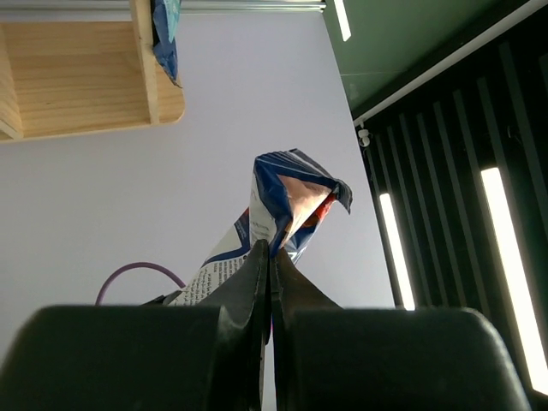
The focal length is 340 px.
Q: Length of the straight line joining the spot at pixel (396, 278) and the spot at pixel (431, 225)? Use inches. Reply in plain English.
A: A string stretched from the spot at pixel (396, 278) to the spot at pixel (431, 225) would measure 21.0 in.
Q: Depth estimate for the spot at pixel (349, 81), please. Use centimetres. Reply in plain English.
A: In camera coordinates, the spot at pixel (349, 81) has a depth of 203.8 cm.
